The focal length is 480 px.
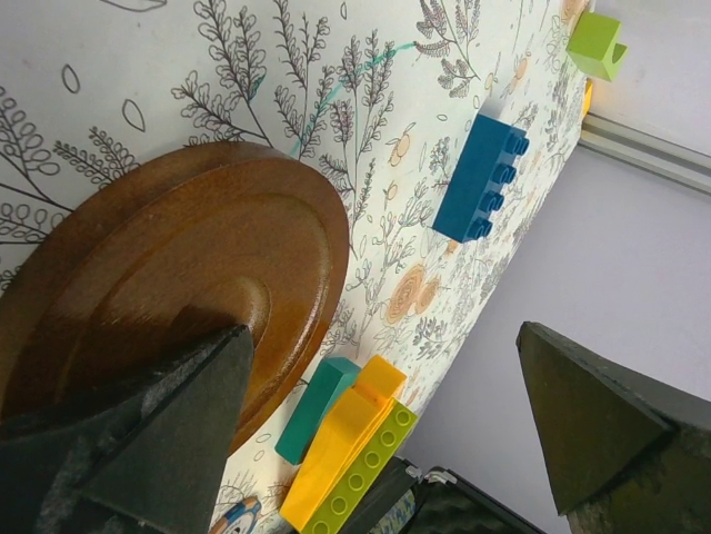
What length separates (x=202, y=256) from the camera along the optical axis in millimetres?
115

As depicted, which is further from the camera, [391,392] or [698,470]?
[391,392]

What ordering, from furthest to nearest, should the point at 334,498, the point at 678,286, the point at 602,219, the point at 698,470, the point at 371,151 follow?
1. the point at 602,219
2. the point at 678,286
3. the point at 334,498
4. the point at 371,151
5. the point at 698,470

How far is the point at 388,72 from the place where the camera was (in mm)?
158

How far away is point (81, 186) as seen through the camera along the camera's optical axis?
0.310ft

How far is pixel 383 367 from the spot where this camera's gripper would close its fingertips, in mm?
50

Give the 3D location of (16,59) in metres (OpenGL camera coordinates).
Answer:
(-0.052, 0.032, -0.077)

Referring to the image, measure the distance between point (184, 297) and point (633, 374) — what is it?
0.334ft

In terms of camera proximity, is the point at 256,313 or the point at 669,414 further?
the point at 256,313

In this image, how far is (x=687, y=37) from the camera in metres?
0.331

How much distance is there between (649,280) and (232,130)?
0.482m

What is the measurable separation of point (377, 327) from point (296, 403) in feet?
0.210

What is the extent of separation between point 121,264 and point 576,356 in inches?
3.87

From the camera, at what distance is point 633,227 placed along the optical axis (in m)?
0.481

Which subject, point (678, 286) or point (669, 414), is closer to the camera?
point (669, 414)

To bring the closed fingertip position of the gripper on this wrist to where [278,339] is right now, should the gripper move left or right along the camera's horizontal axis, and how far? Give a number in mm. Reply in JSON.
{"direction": "left", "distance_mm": 34}

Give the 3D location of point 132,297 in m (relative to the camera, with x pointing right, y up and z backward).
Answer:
(-0.047, -0.006, -0.104)

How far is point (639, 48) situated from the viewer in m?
0.370

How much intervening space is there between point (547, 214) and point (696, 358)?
0.667 feet

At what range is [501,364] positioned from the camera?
0.506m

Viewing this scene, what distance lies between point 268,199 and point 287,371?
78 millimetres

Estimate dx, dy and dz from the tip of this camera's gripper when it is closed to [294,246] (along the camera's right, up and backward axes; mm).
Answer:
(-26, 26, 6)

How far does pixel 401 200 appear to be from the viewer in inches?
8.39

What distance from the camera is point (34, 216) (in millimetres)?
90

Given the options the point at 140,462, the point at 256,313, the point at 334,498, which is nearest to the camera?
the point at 140,462

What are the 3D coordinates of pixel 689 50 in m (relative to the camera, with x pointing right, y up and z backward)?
(0.249, 0.161, -0.341)

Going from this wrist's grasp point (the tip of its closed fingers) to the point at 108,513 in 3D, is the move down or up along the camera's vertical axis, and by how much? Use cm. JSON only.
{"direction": "down", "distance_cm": 1.8}
